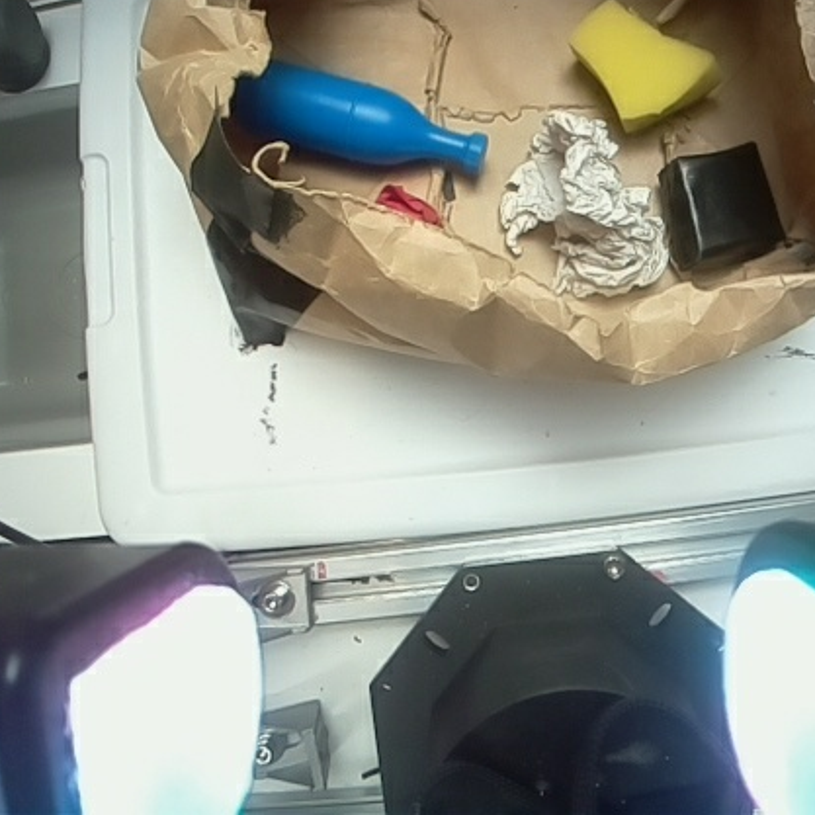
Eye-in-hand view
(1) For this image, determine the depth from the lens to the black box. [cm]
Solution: Somewhere near 26.7 cm.
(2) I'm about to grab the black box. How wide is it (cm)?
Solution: Just about 4.5 cm.
